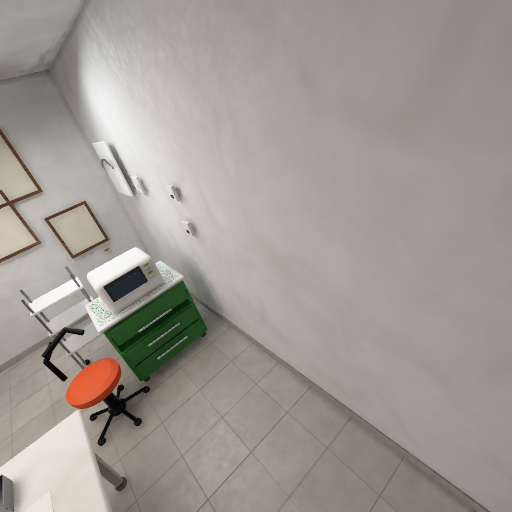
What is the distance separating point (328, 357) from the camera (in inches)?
79.67

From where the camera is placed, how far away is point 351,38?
856mm

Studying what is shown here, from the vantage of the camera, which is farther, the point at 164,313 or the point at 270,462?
the point at 164,313

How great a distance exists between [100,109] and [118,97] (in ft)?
2.093

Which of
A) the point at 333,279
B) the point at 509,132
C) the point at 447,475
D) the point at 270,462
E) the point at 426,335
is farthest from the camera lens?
the point at 270,462

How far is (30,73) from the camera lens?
3.364 meters

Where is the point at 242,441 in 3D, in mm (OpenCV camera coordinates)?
(-105, 1442, 2310)

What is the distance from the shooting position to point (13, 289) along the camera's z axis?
3764 mm

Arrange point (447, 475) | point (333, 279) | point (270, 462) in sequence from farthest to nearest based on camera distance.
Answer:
1. point (270, 462)
2. point (447, 475)
3. point (333, 279)

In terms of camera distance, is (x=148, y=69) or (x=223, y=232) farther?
(x=223, y=232)

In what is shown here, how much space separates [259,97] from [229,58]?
0.212 metres

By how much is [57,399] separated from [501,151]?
4129 mm

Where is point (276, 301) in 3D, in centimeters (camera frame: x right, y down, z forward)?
(15.0, 33.2, 217.0)

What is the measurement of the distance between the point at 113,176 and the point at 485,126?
11.866 ft

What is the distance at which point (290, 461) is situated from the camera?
6.902 ft

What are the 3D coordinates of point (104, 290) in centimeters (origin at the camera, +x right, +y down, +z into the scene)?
(-132.8, 30.2, 260.4)

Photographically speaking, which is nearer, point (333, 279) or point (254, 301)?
point (333, 279)

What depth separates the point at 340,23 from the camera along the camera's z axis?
856 mm

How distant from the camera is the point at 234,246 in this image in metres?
2.210

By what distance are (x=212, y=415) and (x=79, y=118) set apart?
3.663 metres

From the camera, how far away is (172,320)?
303.0cm

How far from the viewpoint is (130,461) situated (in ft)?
7.947

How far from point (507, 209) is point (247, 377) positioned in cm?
247.7
